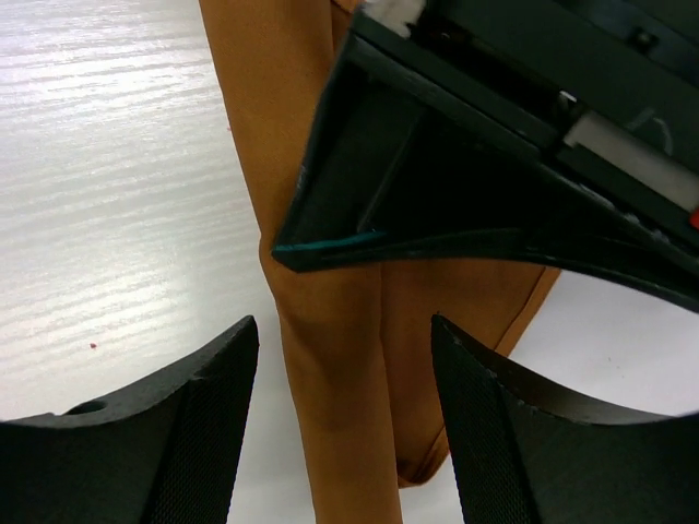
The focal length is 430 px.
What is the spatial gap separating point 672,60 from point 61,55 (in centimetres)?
17.0

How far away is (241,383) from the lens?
0.12 metres

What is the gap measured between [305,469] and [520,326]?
11.7 centimetres

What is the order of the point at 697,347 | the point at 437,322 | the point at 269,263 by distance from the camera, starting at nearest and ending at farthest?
the point at 437,322, the point at 269,263, the point at 697,347

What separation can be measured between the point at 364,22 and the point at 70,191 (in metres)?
0.12

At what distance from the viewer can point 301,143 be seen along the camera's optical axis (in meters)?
0.15

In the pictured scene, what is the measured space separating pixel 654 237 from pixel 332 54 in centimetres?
11.3

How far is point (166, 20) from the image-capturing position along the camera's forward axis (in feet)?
0.48

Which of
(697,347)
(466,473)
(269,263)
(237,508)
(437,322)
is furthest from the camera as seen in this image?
(697,347)

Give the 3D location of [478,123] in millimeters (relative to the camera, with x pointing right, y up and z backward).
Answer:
(27, 28, -87)

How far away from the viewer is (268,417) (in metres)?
0.18

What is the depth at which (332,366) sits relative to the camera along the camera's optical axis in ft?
0.53

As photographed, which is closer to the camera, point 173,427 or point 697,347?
point 173,427

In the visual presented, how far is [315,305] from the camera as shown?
15.7 centimetres

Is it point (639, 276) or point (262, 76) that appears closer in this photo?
point (639, 276)

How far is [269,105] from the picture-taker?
0.15 m

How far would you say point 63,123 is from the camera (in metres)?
0.14

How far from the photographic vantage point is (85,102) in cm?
14.5

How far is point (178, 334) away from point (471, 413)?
0.12 metres

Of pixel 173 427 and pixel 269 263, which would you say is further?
pixel 269 263

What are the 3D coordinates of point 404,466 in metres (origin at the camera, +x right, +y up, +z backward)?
(0.027, -0.095, -0.199)

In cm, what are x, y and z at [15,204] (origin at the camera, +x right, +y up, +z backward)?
(-11.4, 2.0, -14.6)
